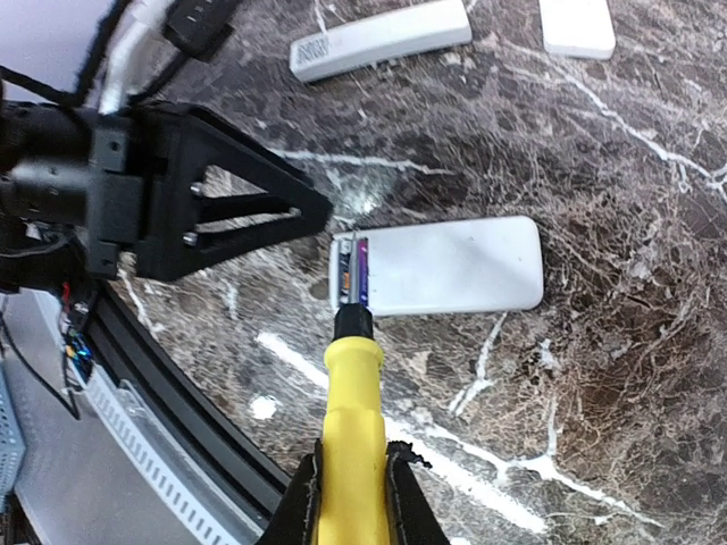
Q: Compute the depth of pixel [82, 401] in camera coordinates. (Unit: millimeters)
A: 359 mm
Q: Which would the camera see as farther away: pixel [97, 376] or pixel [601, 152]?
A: Pixel [97, 376]
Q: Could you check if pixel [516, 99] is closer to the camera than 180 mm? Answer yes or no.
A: No
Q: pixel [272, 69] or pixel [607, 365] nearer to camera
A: Pixel [607, 365]
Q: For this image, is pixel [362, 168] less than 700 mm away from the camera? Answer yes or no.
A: Yes
